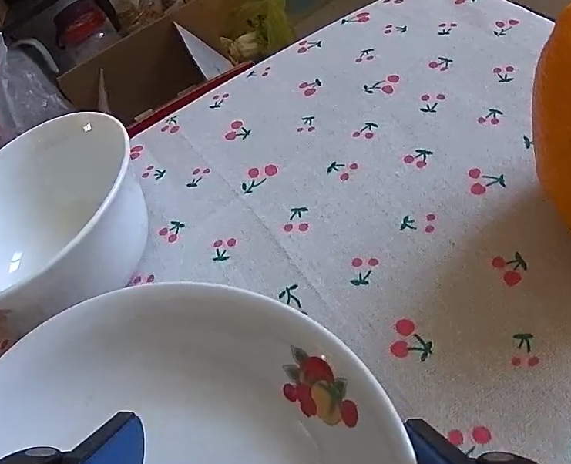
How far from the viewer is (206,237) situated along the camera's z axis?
0.811 ft

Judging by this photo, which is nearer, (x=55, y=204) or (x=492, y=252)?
(x=492, y=252)

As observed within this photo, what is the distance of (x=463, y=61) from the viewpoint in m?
0.27

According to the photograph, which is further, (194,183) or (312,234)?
(194,183)

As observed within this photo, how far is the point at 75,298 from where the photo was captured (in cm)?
20.9

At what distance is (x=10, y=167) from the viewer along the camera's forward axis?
26.2cm

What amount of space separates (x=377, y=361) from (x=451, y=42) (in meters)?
0.18

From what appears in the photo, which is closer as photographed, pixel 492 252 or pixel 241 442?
pixel 241 442

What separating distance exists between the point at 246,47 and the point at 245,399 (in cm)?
110.2

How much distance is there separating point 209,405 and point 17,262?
6.20 inches

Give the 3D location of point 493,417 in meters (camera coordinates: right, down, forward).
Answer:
(0.063, 0.054, 0.159)

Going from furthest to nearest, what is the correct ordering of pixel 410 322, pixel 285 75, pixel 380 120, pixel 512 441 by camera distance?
pixel 285 75
pixel 380 120
pixel 410 322
pixel 512 441

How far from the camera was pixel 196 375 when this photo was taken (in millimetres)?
165

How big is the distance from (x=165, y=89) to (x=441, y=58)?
0.84 metres

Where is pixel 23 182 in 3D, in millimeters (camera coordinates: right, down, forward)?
(-129, -27, 265)

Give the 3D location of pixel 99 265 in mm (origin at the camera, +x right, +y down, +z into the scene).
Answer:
(-70, 12, 209)

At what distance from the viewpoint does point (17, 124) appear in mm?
1106

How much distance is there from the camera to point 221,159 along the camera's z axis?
0.28 m

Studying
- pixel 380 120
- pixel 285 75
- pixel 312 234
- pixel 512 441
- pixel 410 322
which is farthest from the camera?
pixel 285 75

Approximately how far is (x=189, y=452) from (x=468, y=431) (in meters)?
0.08

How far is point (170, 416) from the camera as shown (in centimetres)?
16.4

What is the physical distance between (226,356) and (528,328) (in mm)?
97

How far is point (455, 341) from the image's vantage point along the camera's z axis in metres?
0.18
